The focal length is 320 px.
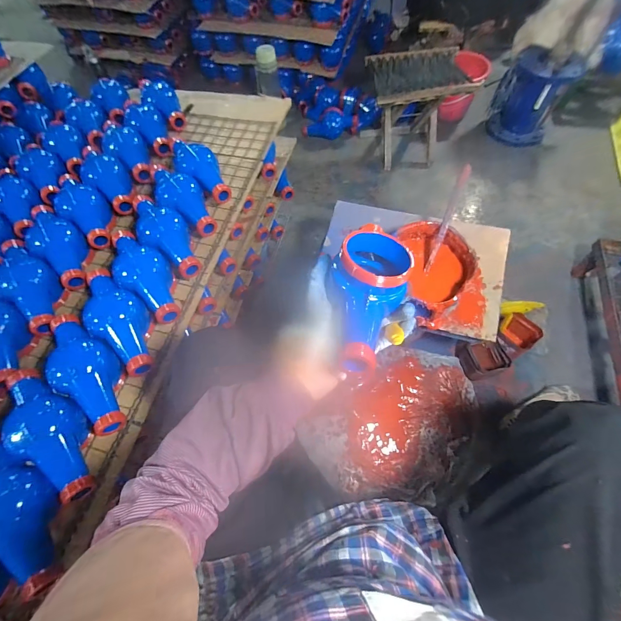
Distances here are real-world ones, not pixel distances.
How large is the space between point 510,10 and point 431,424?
4.843 feet

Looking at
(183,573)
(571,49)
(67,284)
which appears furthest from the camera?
(571,49)

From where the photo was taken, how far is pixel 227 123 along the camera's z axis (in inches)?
33.72

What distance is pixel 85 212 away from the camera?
622 mm

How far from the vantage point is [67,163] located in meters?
0.694

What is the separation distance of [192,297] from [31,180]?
17.33 inches

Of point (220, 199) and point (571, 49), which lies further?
point (571, 49)

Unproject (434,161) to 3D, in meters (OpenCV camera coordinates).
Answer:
(0.446, -0.534, 1.137)

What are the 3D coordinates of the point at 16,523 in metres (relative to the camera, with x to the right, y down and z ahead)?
(-0.369, 0.267, 0.398)

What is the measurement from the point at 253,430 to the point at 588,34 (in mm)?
1457

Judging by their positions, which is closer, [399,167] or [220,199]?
[220,199]

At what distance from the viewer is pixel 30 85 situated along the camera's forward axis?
2.803 feet

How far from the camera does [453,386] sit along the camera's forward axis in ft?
2.531

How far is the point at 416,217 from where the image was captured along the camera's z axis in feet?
2.293

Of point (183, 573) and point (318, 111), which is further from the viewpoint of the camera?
point (318, 111)

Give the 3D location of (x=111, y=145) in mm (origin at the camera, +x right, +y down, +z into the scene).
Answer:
(-443, -367, 706)

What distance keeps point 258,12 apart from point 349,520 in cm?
165.0

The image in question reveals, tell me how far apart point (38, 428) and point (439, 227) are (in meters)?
0.718

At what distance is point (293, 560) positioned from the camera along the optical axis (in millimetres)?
358

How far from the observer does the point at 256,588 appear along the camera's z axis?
0.342 m

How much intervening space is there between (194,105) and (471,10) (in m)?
1.054

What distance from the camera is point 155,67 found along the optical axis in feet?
4.649

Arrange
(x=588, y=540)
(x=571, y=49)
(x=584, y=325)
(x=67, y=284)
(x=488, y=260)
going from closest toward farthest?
(x=588, y=540) → (x=67, y=284) → (x=488, y=260) → (x=584, y=325) → (x=571, y=49)
